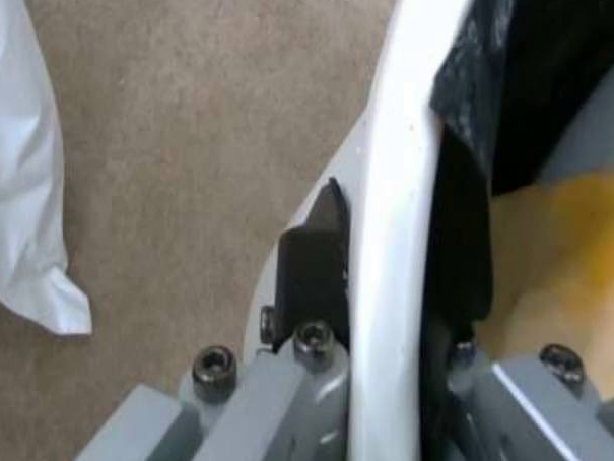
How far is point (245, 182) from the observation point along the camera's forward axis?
0.536 m

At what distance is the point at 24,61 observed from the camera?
13.41 inches

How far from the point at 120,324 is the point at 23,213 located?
4.41 inches

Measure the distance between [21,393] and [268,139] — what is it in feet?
1.002

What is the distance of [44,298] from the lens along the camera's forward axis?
1.344 ft

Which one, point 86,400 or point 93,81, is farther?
point 93,81

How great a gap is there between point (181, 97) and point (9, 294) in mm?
249

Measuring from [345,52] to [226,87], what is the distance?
174mm

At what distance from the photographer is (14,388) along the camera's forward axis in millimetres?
407

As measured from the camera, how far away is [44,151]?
0.379 metres

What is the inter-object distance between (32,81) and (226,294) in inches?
8.60

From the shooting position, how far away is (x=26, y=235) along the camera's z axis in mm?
386

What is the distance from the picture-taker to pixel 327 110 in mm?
610

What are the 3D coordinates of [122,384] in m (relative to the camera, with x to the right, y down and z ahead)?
(-0.160, 0.100, 0.430)

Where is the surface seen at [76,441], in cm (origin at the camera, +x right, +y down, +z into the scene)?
(-18.8, 12.9, 40.5)

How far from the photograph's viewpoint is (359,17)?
27.29 inches

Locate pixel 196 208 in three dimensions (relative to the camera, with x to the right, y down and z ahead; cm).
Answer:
(-11.3, -1.7, 51.0)

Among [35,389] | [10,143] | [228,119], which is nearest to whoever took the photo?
[10,143]

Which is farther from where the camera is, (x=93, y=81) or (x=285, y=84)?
(x=285, y=84)

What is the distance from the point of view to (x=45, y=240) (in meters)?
0.407

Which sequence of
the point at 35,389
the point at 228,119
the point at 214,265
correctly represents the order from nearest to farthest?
the point at 35,389, the point at 214,265, the point at 228,119

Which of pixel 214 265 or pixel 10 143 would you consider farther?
pixel 214 265

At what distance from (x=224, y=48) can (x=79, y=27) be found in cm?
16.5
